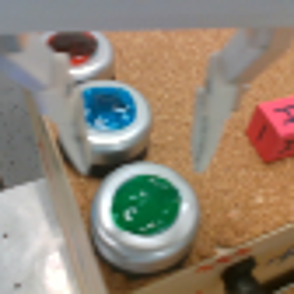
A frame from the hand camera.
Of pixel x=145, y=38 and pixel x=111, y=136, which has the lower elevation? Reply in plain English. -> Pixel x=145, y=38 is lower.
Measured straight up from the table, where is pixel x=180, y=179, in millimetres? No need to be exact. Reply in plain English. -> Its height is 33 mm.
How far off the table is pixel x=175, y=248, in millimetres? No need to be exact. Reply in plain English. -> It's 30 mm up.
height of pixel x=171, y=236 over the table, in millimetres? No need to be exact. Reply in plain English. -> Its height is 35 mm.
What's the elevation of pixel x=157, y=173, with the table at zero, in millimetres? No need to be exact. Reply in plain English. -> It's 34 mm up.
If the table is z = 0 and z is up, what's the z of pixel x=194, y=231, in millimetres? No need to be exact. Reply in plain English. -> It's 29 mm up.
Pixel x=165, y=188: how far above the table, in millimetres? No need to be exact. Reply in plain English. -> It's 42 mm up.
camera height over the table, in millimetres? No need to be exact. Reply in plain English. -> The camera is at 235 mm.
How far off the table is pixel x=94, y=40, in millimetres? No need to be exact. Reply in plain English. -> It's 40 mm up.
